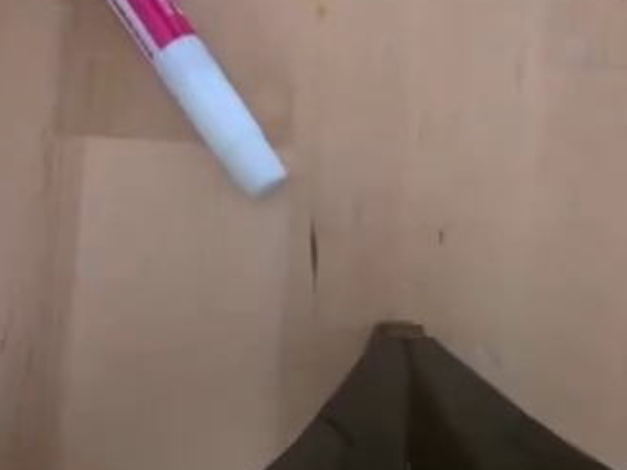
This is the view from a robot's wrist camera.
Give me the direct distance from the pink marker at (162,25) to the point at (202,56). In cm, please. 0.9 cm
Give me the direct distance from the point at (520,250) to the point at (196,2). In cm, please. 7.6 cm
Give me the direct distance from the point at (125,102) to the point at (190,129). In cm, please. 1.3 cm
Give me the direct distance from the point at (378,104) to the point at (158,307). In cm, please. 5.6 cm
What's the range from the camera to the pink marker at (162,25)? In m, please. 0.111 m
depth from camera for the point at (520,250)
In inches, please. 4.5 in
